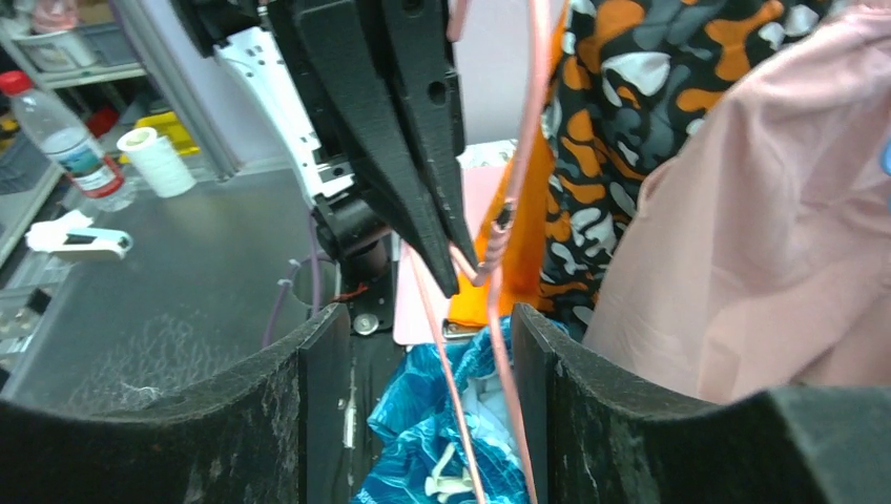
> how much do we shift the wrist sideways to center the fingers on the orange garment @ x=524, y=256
Close to 0.093 metres right.
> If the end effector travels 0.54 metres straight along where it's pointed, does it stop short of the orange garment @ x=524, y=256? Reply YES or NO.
NO
